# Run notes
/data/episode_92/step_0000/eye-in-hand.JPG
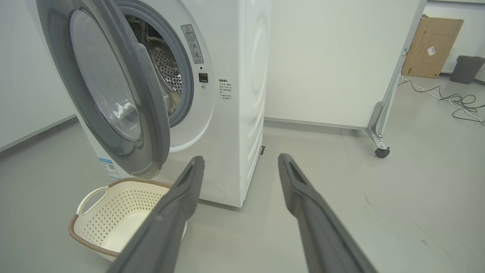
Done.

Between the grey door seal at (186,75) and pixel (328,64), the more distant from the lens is pixel (328,64).
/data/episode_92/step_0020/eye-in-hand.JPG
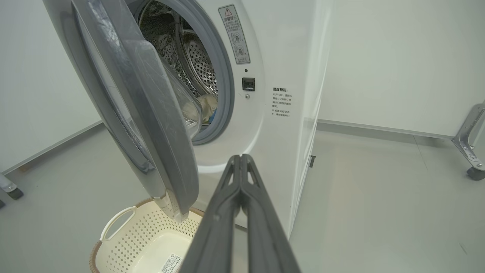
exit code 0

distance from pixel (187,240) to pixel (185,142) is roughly 508 mm
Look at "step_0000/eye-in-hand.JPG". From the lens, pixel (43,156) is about 1010 mm away.
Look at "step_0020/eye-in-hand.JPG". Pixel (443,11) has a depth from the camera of 591 mm.
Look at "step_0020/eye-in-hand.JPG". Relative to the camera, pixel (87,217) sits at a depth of 697 mm.
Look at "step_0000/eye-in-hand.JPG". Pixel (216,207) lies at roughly 696 mm from the camera.
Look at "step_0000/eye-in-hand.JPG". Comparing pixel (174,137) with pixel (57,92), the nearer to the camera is pixel (174,137).
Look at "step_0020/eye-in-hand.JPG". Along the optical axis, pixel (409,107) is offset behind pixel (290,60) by 536 mm.
